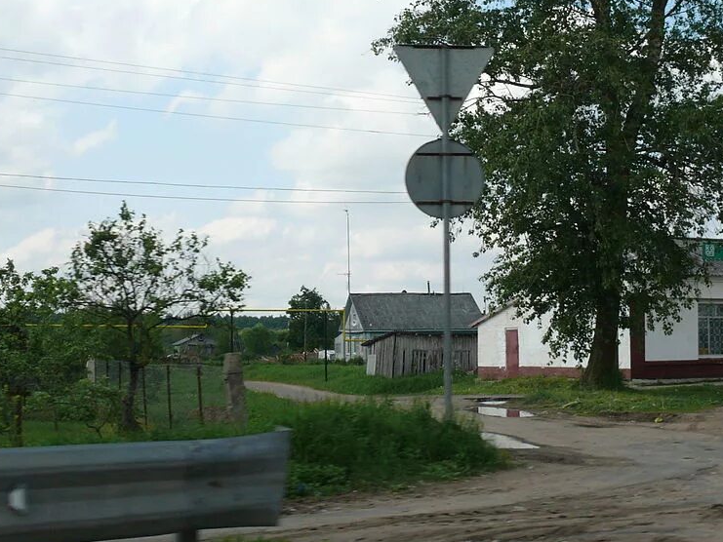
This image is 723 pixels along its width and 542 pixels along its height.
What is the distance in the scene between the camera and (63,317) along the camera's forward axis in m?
16.3

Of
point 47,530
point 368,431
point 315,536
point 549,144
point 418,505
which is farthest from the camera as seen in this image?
point 549,144

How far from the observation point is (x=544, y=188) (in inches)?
962

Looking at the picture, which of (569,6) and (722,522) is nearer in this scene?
(722,522)

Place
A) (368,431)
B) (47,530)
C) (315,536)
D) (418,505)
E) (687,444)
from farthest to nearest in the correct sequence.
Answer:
1. (687,444)
2. (368,431)
3. (418,505)
4. (315,536)
5. (47,530)

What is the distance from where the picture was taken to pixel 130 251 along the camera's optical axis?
15672 millimetres

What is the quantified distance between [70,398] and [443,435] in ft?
21.2

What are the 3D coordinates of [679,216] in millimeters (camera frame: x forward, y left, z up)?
(27011, -7894, 1343)

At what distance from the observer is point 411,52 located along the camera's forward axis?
11834 mm

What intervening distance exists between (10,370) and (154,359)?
2.10m

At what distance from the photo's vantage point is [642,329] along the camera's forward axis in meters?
30.3

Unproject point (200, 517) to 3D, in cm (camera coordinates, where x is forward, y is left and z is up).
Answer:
(673, 98, -150)

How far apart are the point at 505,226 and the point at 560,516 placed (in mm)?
18110

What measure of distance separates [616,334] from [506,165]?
23.3 ft

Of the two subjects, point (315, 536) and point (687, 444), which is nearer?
point (315, 536)

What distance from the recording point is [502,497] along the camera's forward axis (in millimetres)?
10178

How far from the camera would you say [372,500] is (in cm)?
1012

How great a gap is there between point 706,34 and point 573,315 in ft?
24.9

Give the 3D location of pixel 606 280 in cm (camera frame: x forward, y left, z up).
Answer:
(2623, -589, -22)

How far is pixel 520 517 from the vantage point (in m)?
8.93

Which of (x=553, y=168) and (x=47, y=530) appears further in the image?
(x=553, y=168)

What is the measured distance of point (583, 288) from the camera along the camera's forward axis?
27569 mm

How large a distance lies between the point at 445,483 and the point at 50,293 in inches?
291
